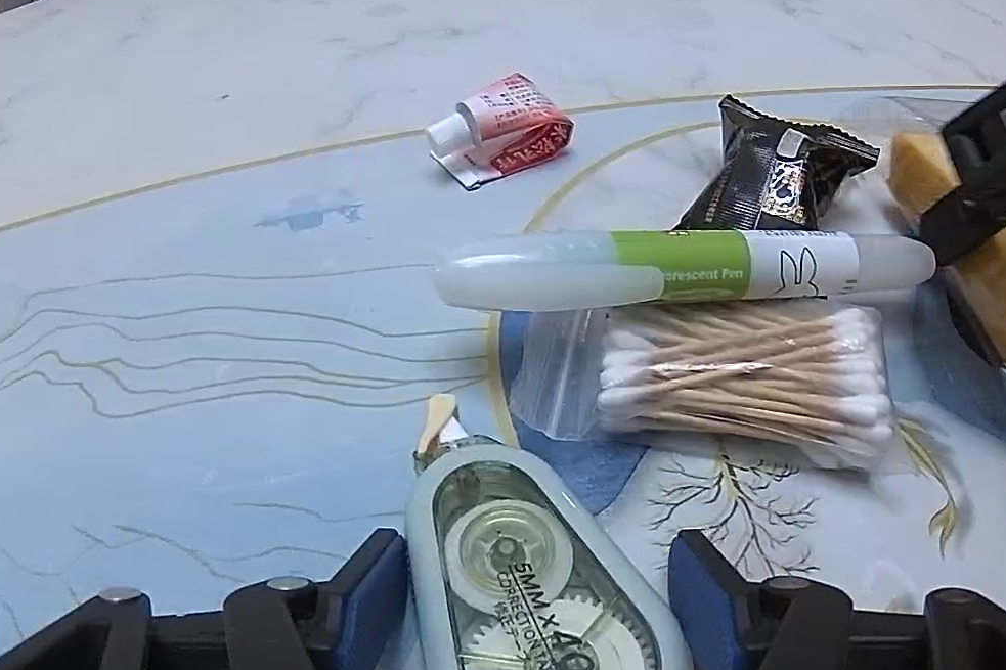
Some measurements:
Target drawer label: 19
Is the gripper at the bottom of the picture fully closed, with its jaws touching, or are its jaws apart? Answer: Jaws apart
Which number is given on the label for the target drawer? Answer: The target drawer is labelled 19.
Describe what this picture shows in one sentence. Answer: A gripper's blue-padded jaws are on either side of a correction tape dispenser on a patterned table, with a fluorescent pen, a bag of cotton swabs, a black wrapped packet and a folded red-and-white tube nearby.
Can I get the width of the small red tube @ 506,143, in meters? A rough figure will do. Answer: 0.04
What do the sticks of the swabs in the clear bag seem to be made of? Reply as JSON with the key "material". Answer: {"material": "wood"}
